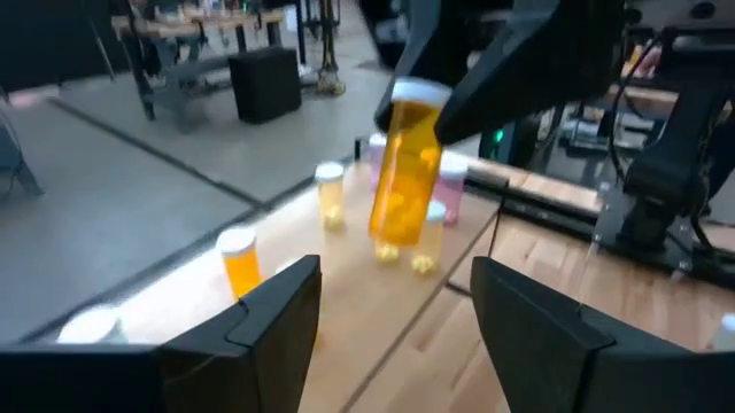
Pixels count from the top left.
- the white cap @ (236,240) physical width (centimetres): 3
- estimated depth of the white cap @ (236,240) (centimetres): 26
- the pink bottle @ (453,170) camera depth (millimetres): 353
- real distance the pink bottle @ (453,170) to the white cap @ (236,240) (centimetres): 20
